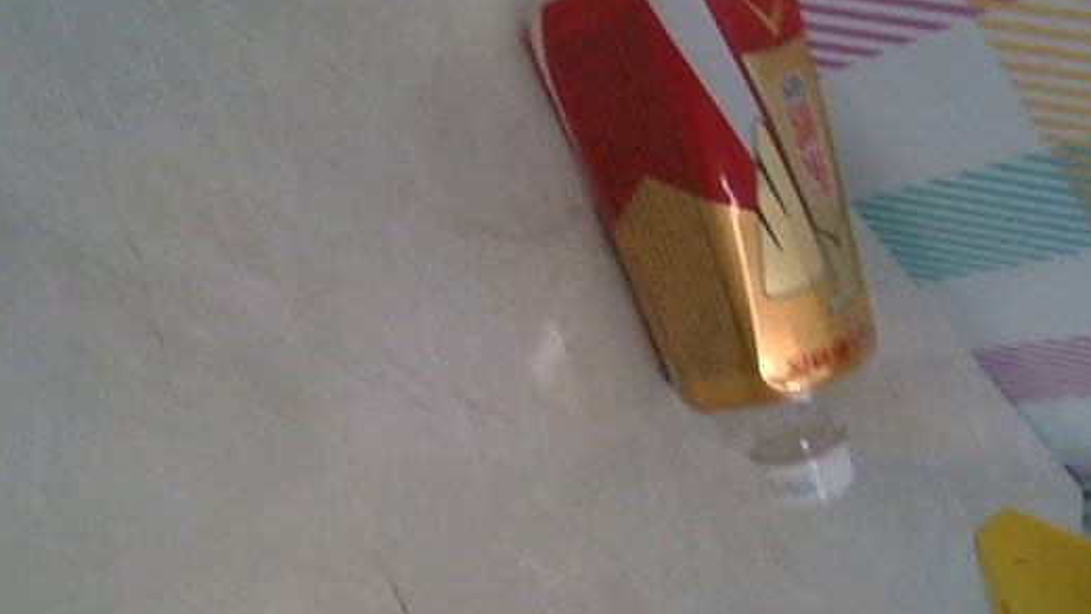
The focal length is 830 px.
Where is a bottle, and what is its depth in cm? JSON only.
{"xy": [673, 61], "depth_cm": 22.1}
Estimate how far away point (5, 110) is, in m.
0.16
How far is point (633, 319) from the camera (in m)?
0.28
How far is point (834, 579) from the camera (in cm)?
35.9
